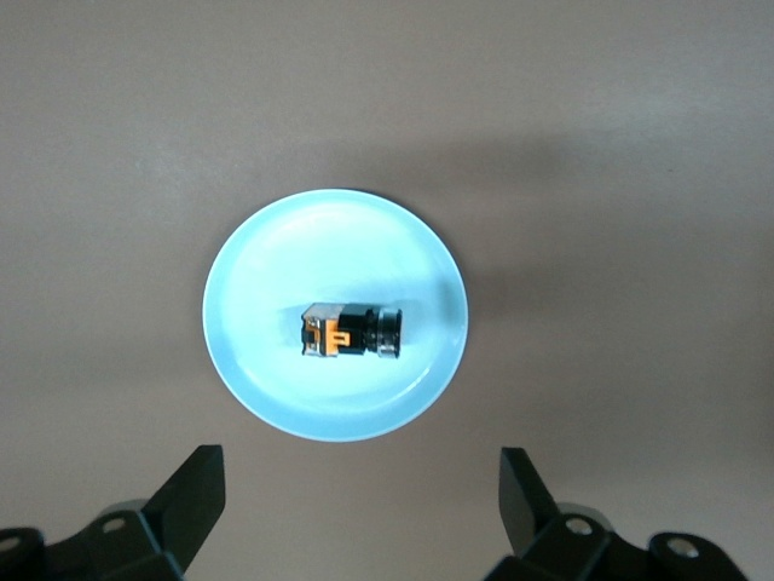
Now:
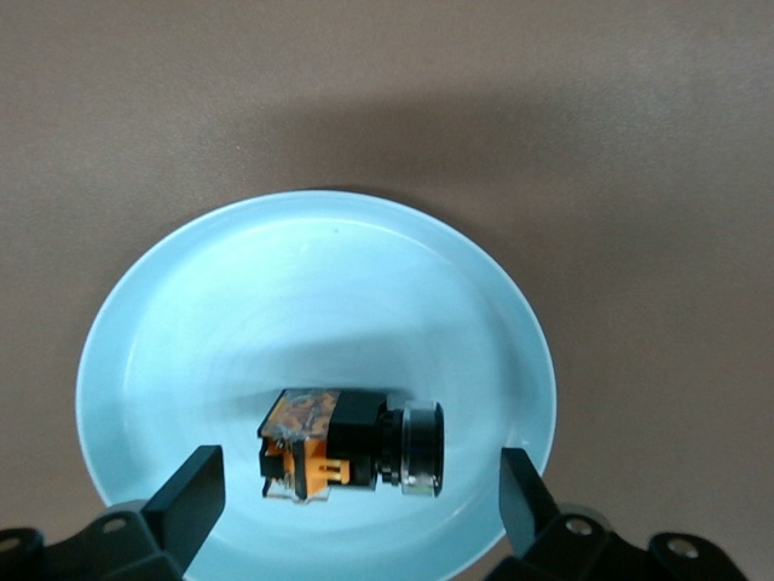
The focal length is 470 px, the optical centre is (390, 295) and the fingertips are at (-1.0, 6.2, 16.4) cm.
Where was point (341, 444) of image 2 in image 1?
[345, 325]
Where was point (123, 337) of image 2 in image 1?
[227, 269]
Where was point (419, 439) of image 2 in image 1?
[386, 326]
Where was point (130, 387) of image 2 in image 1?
[228, 298]
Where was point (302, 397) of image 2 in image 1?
[324, 306]
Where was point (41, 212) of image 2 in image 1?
[189, 198]
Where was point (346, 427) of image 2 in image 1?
[349, 316]
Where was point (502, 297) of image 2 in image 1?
[442, 258]
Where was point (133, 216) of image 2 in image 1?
[236, 201]
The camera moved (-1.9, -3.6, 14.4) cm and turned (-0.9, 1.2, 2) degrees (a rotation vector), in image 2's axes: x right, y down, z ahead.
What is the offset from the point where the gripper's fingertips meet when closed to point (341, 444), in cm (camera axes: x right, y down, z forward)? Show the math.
Same point in image 1: (345, 325)
Lens distortion: small
With the camera's turn undone = (345, 325) rotated by (0.9, -1.2, -2) degrees = (336, 319)
Disparity in y = 319 - 444 = -125 px
Pixels from centre = 319 - 295 = 24 px
Depth = (focal length × move down - pixels from centre × move ahead) / disparity = (470 × (-3.6) - 24 × 14.4) / (-125) = (-1692 - 345.6) / (-125) = -2037.6 / (-125) = 16.3 cm
Right of the camera = (x - centre x) × depth / focal length = (341 - 390) × 16.3 / 470 = -1.7 cm
Down from the camera = (y - centre y) × depth / focal length = (444 - 295) × 16.3 / 470 = 5.2 cm
From the fingertips = (right, down, depth) - fingertips = (-1.7, 5.2, 16.3) - (-1.0, 6.2, 16.4) = (-0.7, -1.0, -0.1) cm
Between the fingers? maybe
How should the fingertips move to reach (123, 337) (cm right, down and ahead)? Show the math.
Same point in image 1: (227, 269)
Lens distortion: small
With the camera's turn undone = (227, 269) rotated by (0.9, -1.2, -2) degrees = (215, 267)
Disparity in x = 215 - 123 = 92 px
Pixels from centre = 215 - 390 = -175 px
Depth = (focal length × move right - pixels from centre × move ahead) / disparity = (470 × (-1.9) - (-175) × 14.4) / 92 = (-893 - (-2520)) / 92 = 1627 / 92 = 17.7 cm
Right of the camera = (x - centre x) × depth / focal length = (123 - 390) × 17.7 / 470 = -10.1 cm
Down from the camera = (y - centre y) × depth / focal length = (337 - 295) × 17.7 / 470 = 1.6 cm
From the fingertips = (right, down, depth) - fingertips = (-10.1, 1.6, 17.7) - (-1.0, 6.2, 16.4) = (-9.1, -4.6, 1.3) cm
Between the fingers? no
